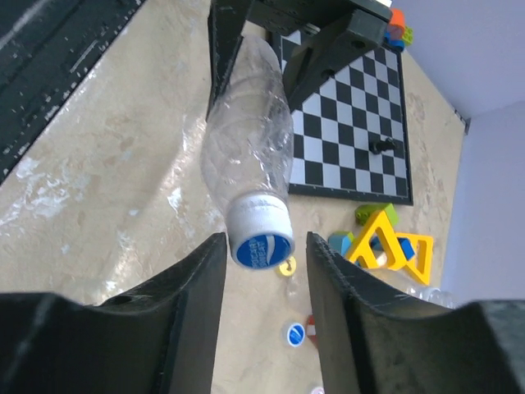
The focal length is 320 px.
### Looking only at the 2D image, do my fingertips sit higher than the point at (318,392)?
yes

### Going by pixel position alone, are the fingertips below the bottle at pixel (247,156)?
yes

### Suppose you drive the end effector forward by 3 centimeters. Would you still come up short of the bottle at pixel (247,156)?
yes

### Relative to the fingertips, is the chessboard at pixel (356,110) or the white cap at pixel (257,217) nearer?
the white cap

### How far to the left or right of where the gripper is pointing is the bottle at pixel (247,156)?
left by 1.0 centimeters

